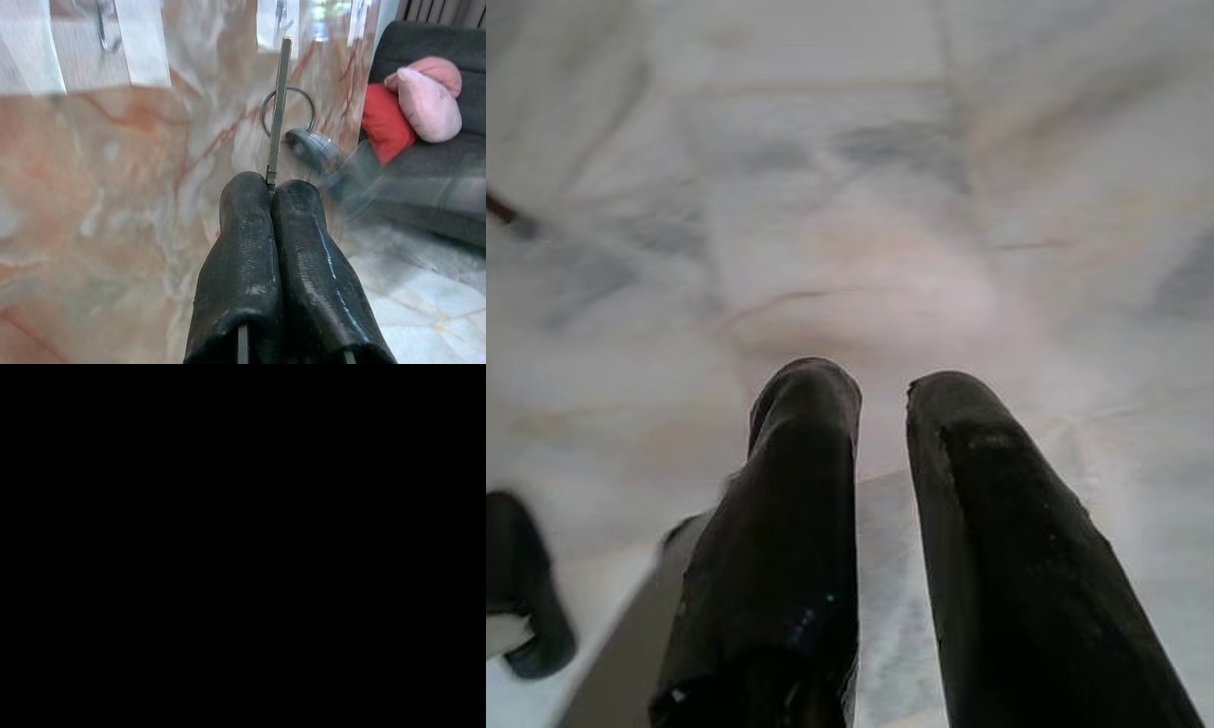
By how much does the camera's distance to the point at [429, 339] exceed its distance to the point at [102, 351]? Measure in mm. 709 mm.
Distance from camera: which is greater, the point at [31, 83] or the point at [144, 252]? The point at [144, 252].
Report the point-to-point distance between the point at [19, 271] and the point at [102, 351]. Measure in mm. 104 mm.
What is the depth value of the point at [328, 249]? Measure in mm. 64 mm.
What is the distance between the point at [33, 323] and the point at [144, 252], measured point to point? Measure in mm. 81 mm.
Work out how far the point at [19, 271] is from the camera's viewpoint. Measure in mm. 166 mm.
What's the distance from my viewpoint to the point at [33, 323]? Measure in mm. 180 mm.
